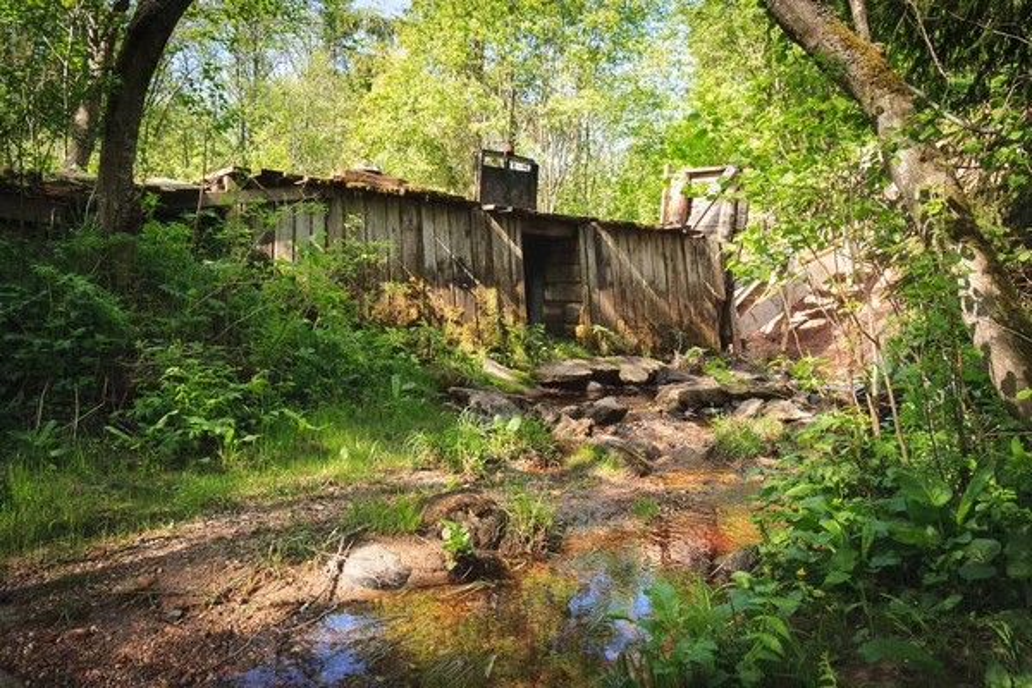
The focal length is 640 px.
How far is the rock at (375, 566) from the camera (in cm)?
310.4
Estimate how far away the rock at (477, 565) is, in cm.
321.9
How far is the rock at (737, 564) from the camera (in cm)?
315.8
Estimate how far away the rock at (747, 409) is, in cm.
761.1
